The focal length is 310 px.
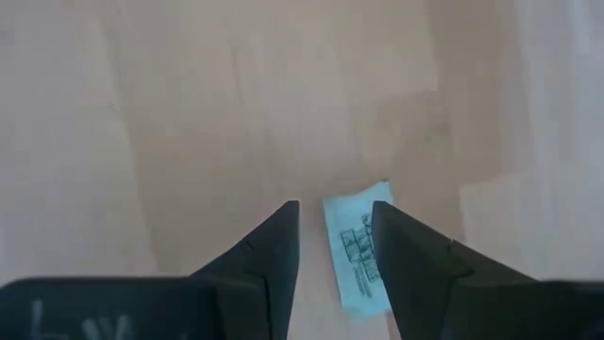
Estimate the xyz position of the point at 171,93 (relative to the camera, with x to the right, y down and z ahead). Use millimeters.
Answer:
(-52, -30, 122)

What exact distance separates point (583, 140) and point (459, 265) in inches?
6.16

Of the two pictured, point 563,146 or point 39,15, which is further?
point 563,146

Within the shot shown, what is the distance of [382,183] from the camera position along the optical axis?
0.138 metres

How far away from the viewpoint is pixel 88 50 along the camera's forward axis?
0.116 metres

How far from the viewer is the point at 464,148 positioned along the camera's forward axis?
0.146m

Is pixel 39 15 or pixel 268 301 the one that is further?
pixel 39 15

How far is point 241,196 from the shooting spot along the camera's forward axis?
127 millimetres

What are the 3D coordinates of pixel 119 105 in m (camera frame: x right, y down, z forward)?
(-0.071, -0.025, 0.118)

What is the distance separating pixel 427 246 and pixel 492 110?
0.113 metres

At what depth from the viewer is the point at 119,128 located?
0.388 feet

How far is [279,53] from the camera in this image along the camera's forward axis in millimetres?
130

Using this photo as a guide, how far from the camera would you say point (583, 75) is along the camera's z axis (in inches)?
6.25

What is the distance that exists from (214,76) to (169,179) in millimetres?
46

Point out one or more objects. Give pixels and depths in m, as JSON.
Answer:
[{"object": "packet", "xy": [357, 254], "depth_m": 0.136}]

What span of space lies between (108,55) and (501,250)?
0.646 ft

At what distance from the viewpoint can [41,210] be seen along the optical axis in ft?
0.373

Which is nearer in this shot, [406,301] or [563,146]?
[406,301]
